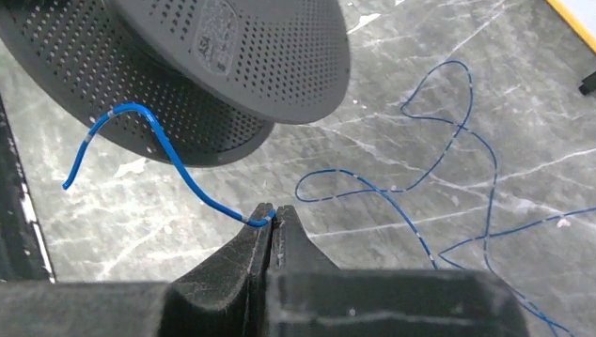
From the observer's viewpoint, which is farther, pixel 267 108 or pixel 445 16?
pixel 445 16

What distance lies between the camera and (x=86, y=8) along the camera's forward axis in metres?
0.195

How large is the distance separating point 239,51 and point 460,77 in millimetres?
281

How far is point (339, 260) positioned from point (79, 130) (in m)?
0.329

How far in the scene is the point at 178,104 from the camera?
223 millimetres

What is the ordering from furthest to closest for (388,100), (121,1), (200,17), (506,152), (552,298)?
(388,100)
(506,152)
(552,298)
(200,17)
(121,1)

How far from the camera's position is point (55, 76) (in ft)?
0.574

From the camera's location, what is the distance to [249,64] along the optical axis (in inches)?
7.10

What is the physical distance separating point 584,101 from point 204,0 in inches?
13.82

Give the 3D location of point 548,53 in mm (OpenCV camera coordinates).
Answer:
(233, -107, 377)

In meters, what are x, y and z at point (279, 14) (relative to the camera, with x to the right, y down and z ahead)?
(-0.010, -0.081, 0.213)

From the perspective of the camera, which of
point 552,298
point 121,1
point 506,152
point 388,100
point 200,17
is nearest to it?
point 121,1

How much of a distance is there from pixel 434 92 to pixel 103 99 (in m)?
0.302

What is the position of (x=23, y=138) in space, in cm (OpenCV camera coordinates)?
(-32.7, -3.6, 47.7)

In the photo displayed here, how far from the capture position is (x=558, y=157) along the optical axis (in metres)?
0.355

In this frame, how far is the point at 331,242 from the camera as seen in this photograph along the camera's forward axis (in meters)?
0.378

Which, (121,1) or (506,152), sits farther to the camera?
(506,152)

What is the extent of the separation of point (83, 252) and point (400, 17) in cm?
41.2

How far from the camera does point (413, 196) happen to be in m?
0.372

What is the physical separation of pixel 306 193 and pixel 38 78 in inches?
10.24

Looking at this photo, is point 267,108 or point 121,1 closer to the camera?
point 121,1

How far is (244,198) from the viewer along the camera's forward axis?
40.4cm

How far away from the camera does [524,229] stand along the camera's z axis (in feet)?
1.141
